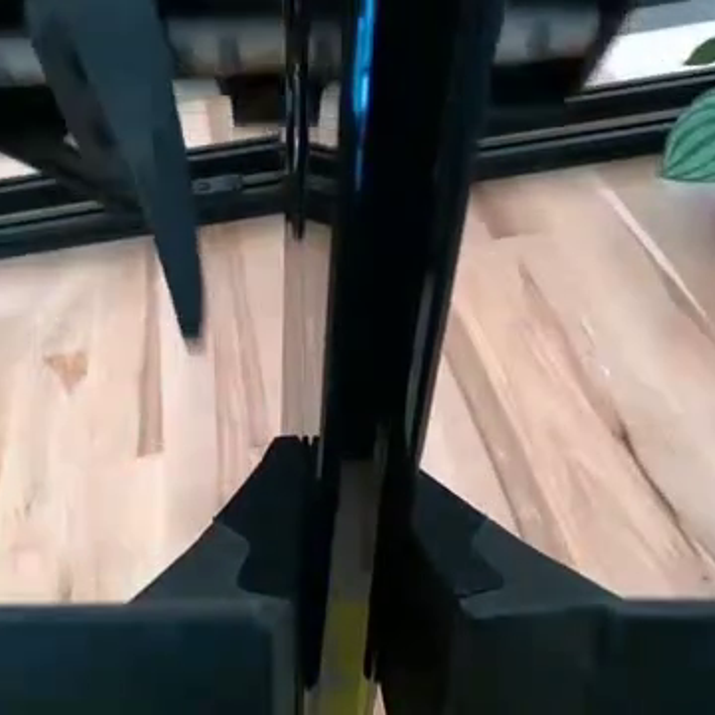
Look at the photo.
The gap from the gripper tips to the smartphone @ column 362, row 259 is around 6.0 centimeters.
